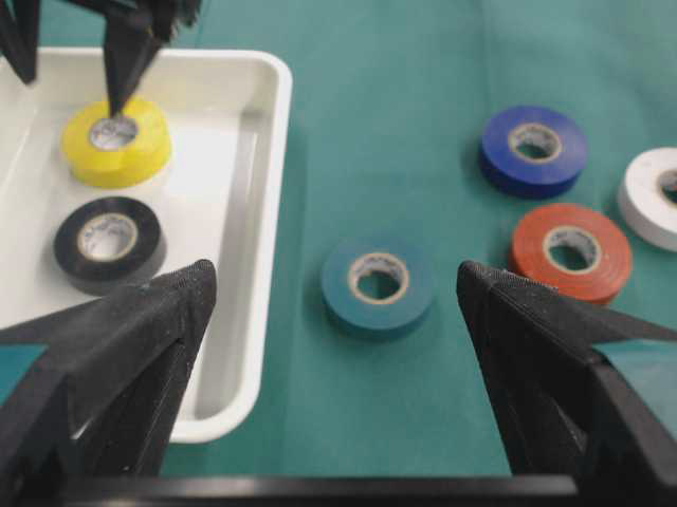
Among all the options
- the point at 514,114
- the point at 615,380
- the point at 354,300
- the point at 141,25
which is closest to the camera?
the point at 615,380

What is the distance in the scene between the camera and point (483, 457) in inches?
14.67

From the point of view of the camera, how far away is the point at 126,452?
125 millimetres

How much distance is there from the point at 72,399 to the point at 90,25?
563 millimetres

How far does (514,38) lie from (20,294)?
1.430 feet

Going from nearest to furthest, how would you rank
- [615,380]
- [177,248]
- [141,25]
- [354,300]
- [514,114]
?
[615,380] → [141,25] → [354,300] → [177,248] → [514,114]

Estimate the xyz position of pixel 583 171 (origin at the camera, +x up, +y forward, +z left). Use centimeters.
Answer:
(5.5, 48.9, -18.5)

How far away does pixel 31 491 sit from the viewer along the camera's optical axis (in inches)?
3.33

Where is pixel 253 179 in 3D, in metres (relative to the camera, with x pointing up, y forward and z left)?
(0.049, 0.483, 0.055)

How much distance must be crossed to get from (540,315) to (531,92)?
0.455m

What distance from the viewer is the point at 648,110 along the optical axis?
1.718ft

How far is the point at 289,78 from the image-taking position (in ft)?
1.595

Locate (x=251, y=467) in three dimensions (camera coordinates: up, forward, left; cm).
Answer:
(-12.1, 37.0, 4.3)

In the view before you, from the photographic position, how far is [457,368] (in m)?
0.403

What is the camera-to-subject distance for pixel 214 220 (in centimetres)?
46.4

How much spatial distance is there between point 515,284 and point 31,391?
0.305 ft

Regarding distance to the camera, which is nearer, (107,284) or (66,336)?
(66,336)

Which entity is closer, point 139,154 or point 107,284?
point 107,284

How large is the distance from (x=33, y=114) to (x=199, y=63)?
140 mm

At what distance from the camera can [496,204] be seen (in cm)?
47.2

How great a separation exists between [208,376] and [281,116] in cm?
18.3

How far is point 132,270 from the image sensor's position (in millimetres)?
417

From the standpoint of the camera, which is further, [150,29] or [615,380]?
[150,29]
